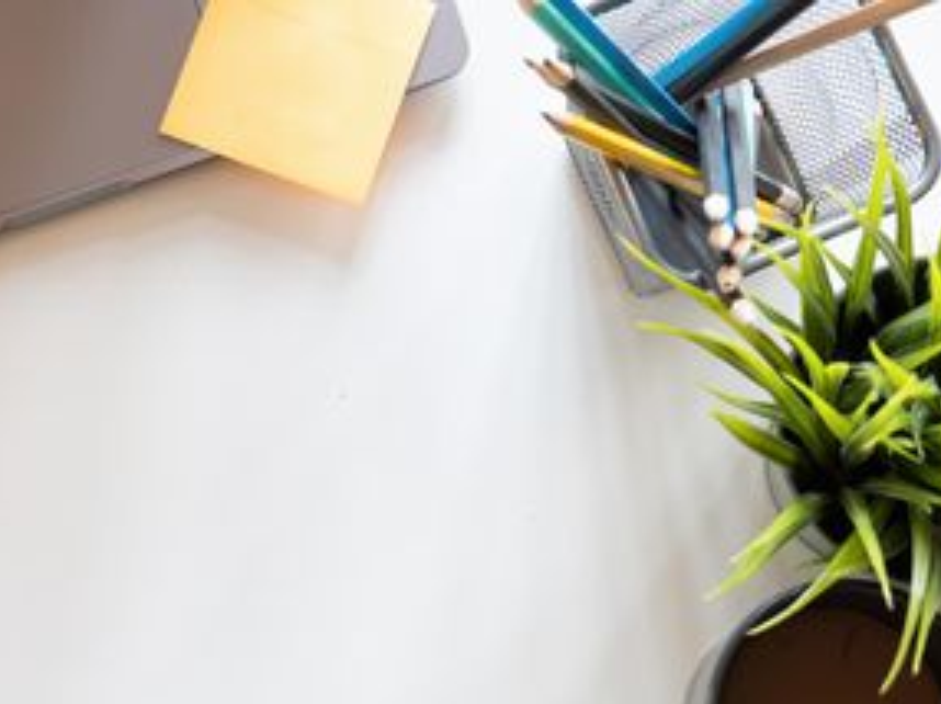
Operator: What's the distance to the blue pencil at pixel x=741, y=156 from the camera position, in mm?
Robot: 807 mm
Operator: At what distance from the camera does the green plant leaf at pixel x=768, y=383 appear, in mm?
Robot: 793 mm
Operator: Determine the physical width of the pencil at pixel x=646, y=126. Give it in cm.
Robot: 0.7 cm
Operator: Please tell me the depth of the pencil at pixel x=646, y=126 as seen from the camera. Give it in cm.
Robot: 81.2 cm
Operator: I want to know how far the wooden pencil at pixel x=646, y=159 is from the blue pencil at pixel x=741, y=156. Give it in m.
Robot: 0.033 m
